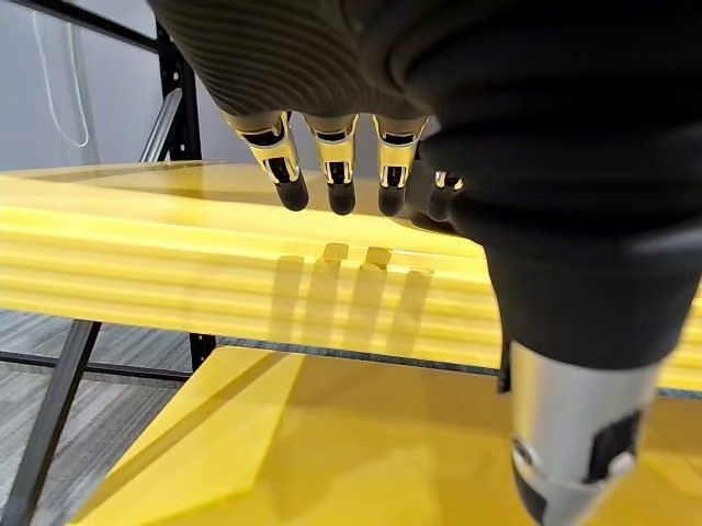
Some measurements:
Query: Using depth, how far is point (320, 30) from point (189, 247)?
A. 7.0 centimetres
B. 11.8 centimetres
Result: B. 11.8 centimetres
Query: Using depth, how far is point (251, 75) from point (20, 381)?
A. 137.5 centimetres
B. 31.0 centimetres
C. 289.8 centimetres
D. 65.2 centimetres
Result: A. 137.5 centimetres
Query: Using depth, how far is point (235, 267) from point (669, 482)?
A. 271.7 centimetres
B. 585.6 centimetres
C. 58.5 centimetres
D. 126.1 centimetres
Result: C. 58.5 centimetres
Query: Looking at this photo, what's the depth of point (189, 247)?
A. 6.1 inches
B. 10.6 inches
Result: A. 6.1 inches
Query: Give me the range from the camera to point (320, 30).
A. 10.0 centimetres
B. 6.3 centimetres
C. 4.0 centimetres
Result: B. 6.3 centimetres
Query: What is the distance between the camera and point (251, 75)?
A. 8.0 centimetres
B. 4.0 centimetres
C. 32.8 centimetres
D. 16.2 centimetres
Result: A. 8.0 centimetres
